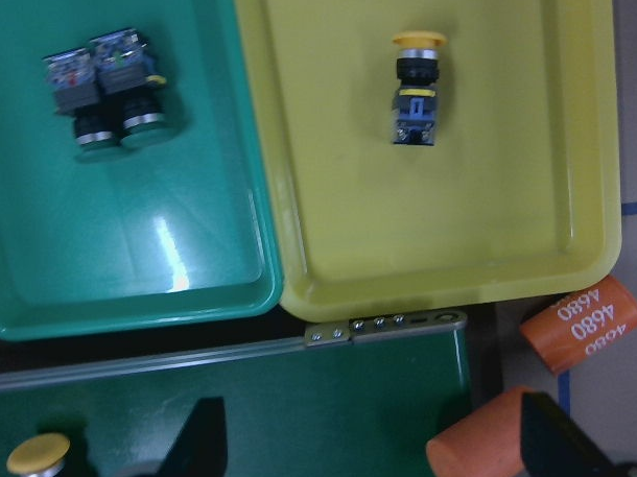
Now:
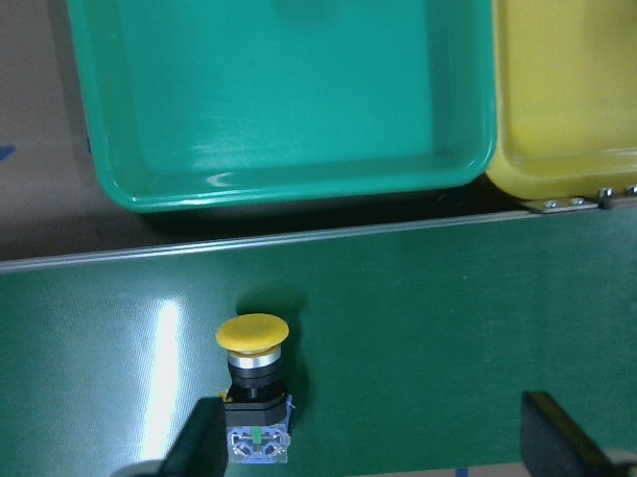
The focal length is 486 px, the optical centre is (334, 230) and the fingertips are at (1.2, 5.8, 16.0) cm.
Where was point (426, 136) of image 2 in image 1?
[239, 269]
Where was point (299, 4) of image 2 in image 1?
[125, 170]
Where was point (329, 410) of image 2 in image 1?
out of view
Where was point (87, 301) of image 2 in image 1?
out of view
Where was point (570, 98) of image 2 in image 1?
[357, 232]
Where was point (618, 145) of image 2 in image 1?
[399, 271]
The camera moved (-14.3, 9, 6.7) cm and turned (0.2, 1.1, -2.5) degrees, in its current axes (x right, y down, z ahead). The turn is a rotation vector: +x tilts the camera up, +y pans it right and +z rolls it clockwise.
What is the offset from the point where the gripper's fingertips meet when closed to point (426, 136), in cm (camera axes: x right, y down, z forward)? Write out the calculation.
Same point in image 1: (239, 269)
Lens distortion: small
With the camera's turn undone = (239, 269) rotated by (-0.2, -1.1, 2.5) degrees = (228, 266)
Parallax in x = 228 − 426 = -198 px
Pixels from centre = 228 − 334 = -106 px
Depth = (focal length × move right − pixels from centre × move ahead) ÷ parallax = (486 × (-14.3) − (-106) × 6.7) ÷ (-198) = (-6949.8 − (-710.2)) ÷ (-198) = -6239.6 ÷ (-198) = 31.5 cm
Right of the camera = (x − centre x) × depth ÷ focal length = (426 − 334) × 31.5 ÷ 486 = 6.0 cm
Down from the camera = (y − centre y) × depth ÷ focal length = (136 − 230) × 31.5 ÷ 486 = -6.1 cm
From the fingertips = (right, down, depth) − fingertips = (6.0, -6.1, 31.5) − (1.2, 5.8, 16.0) = (4.8, -11.9, 15.5) cm
If I closed now, would that point be between the fingertips? no
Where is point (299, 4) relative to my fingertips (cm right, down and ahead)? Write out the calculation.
Same point in image 1: (125, 170)
Lens distortion: small
With the camera's turn undone = (125, 170) rotated by (-0.2, -1.1, 2.5) degrees = (117, 162)
Parallax in x = 117 − 299 = -182 px
Pixels from centre = 117 − 334 = -217 px
Depth = (focal length × move right − pixels from centre × move ahead) ÷ parallax = (486 × (-14.3) − (-217) × 6.7) ÷ (-182) = (-6949.8 − (-1453.9)) ÷ (-182) = -5495.9 ÷ (-182) = 30.2 cm
Right of the camera = (x − centre x) × depth ÷ focal length = (299 − 334) × 30.2 ÷ 486 = -2.2 cm
Down from the camera = (y − centre y) × depth ÷ focal length = (4 − 230) × 30.2 ÷ 486 = -14.0 cm
From the fingertips = (right, down, depth) − fingertips = (-2.2, -14.0, 30.2) − (1.2, 5.8, 16.0) = (-3.4, -19.8, 14.2) cm
If I closed now, would that point be between the fingertips? no
